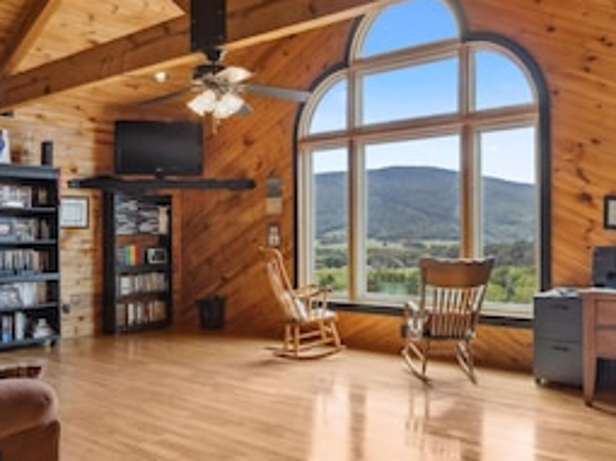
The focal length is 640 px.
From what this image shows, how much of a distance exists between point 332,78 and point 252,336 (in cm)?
290

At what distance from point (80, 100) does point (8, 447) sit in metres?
5.89

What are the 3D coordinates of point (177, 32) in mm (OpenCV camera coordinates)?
(-913, -1417, 4696)

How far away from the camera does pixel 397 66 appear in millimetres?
6217

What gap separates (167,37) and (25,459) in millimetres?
3399

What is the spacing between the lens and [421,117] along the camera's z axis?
604 centimetres

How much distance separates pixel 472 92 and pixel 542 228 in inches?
55.2

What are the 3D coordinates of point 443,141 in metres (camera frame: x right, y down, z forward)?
(1.29, -0.83, 5.93)

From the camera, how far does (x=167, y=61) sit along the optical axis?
4794mm

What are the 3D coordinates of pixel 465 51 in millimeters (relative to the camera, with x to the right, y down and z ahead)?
(1430, -1599, 5686)

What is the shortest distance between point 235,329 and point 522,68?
165 inches

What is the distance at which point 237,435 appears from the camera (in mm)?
3633

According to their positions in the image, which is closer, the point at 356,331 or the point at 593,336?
the point at 593,336

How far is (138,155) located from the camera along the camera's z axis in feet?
24.2

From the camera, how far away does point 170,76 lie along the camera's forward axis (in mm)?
7555

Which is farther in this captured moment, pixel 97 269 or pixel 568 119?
pixel 97 269

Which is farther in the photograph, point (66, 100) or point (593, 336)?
point (66, 100)

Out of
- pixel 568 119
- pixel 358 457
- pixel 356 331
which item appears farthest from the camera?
pixel 356 331

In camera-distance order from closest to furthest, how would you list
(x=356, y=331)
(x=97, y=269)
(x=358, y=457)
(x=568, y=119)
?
(x=358, y=457) < (x=568, y=119) < (x=356, y=331) < (x=97, y=269)

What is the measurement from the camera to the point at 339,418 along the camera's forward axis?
3.91 m

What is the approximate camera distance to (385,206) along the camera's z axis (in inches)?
257

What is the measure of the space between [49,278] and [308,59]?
3.53m

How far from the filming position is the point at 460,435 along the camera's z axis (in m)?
3.54
